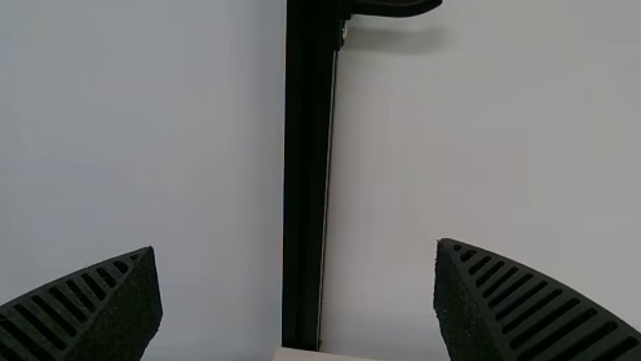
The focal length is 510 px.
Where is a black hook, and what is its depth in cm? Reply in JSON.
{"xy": [396, 5], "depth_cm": 40.5}
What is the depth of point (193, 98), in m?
0.483
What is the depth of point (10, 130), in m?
0.515
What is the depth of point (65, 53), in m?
0.473
